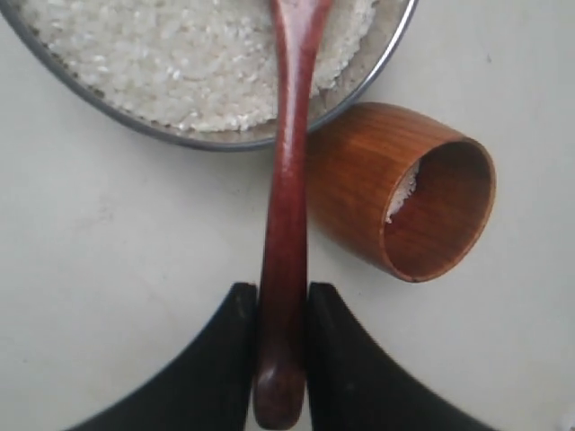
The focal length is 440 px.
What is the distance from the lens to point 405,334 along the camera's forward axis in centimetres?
33.8

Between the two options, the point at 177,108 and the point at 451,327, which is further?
the point at 451,327

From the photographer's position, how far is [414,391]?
2.77 inches

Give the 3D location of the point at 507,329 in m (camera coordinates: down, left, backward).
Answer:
(0.122, -0.203, -0.412)

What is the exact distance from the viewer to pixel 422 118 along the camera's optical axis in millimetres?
191

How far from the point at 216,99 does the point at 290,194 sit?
53 millimetres

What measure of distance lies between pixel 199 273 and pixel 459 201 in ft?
0.443

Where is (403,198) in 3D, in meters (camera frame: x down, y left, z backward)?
(0.001, -0.063, -0.238)

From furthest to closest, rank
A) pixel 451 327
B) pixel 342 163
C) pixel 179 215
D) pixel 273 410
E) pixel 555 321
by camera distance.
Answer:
1. pixel 555 321
2. pixel 451 327
3. pixel 179 215
4. pixel 342 163
5. pixel 273 410

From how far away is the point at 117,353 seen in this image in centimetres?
22.5

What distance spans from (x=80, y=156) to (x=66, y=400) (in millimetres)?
124

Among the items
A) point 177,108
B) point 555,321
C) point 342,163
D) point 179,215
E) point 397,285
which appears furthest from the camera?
point 555,321

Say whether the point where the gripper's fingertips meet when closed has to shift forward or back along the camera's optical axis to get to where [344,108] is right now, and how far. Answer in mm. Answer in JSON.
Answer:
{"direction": "forward", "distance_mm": 38}

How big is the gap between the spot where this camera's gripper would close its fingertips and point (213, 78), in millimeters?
76

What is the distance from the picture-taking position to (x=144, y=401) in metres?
0.065

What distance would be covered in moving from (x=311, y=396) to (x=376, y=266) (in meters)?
0.095

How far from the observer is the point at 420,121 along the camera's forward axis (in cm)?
18.6

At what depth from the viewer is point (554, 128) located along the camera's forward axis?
340 millimetres

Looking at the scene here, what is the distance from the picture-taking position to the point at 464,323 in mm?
374

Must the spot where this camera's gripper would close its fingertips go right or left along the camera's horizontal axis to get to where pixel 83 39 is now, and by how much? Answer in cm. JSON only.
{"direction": "left", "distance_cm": 5.4}

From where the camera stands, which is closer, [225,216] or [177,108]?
[177,108]

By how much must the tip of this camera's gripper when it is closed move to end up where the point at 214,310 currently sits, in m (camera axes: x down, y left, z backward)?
(0.030, 0.039, -0.125)

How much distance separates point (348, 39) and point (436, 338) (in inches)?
10.98

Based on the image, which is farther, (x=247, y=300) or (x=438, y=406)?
(x=247, y=300)

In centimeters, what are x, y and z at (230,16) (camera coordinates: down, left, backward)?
(-5.8, 1.8, -14.2)

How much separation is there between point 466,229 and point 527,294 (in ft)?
0.832

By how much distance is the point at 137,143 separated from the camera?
19.4cm
